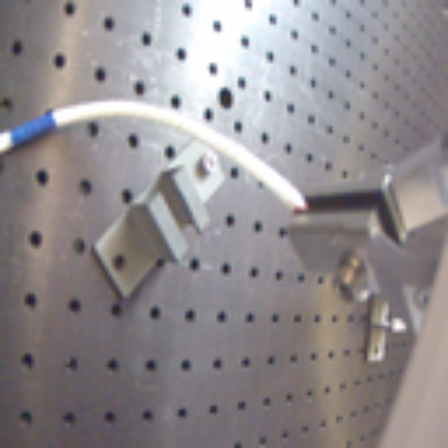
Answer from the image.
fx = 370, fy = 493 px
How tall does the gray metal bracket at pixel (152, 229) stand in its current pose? 29 mm
